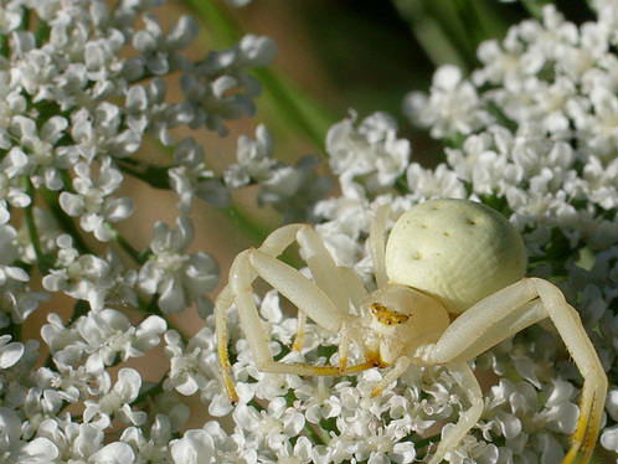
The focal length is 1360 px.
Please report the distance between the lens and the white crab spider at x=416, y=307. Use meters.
0.058 m
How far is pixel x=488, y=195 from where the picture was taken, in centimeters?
6.6 cm
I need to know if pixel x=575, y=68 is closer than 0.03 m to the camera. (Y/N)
N
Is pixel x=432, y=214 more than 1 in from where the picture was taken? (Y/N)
Y
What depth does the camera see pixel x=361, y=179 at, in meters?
0.071 m
